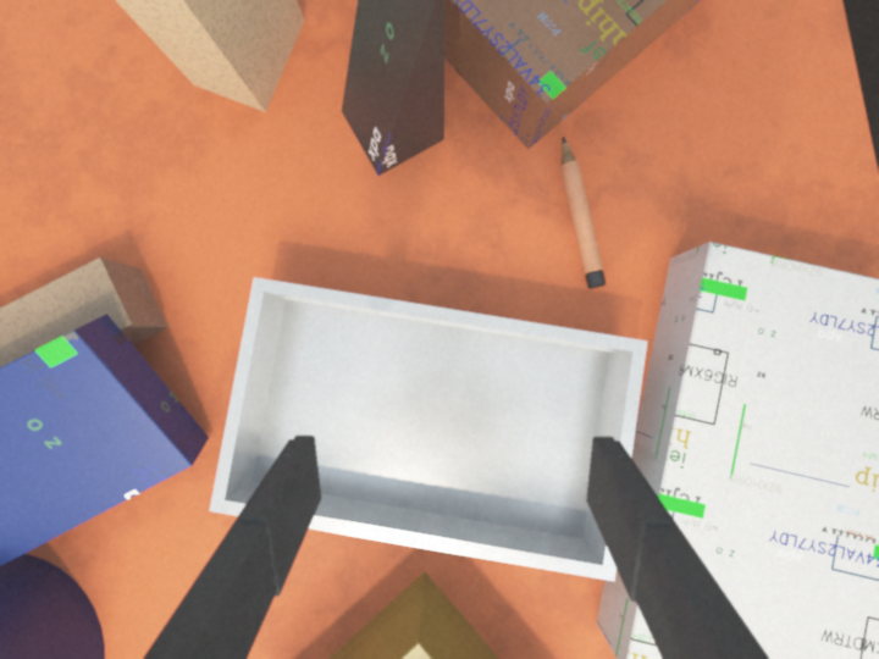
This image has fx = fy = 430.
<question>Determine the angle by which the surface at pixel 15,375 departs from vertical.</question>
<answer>66 deg</answer>
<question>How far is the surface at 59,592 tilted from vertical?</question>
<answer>0 deg</answer>
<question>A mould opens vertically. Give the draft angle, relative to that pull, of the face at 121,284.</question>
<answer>0 deg</answer>
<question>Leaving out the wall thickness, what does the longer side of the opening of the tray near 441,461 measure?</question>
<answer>178 millimetres</answer>
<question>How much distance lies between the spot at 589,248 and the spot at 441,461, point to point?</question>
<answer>139 millimetres</answer>
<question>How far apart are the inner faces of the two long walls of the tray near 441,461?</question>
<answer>99 millimetres</answer>
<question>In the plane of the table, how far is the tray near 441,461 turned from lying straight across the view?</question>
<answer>9 deg</answer>
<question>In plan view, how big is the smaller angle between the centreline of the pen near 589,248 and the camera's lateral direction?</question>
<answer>79 deg</answer>
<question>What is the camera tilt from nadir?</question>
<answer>3 deg</answer>
